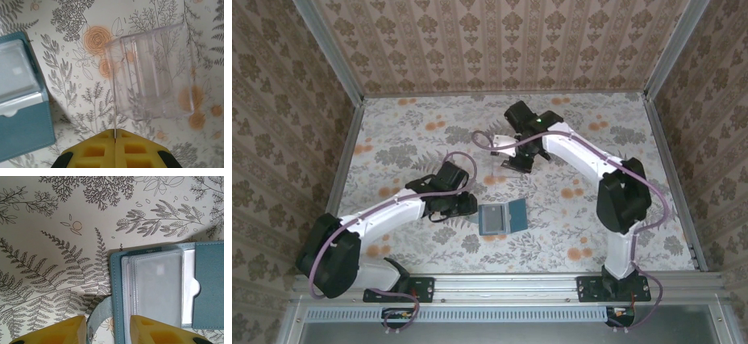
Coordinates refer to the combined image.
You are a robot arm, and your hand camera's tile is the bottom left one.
**Question:** Distance, please: fingertips to the thumb notch seen at (x=195, y=289). [inches]
**Answer:** 5 inches

